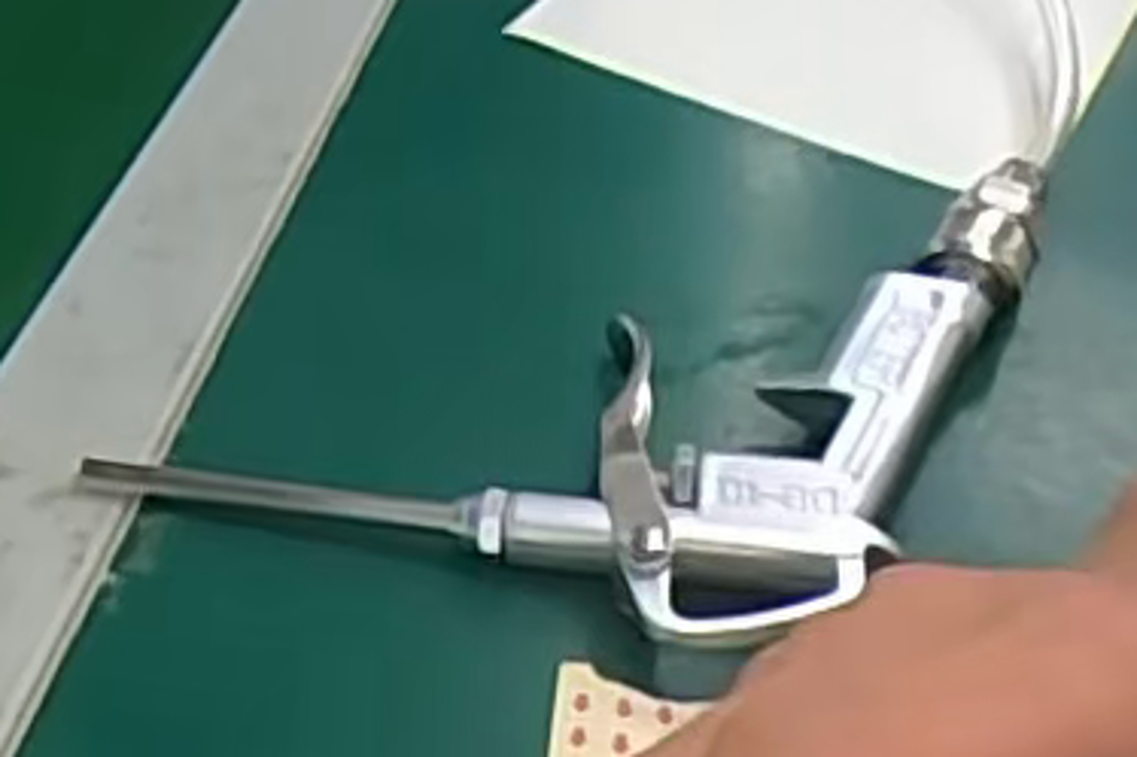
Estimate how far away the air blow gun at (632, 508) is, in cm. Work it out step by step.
Endpoints: (89, 491), (1047, 180)
Actual size ≈ 19.3 cm
Size in pixels = √((1047 - 89)² + (491 - 180)²) = 1007 px
Focal length ≈ 1700 px
Depth = focal length · actual size / size in pixels = 1700 · 19.3 / 1007 = 32.6 cm
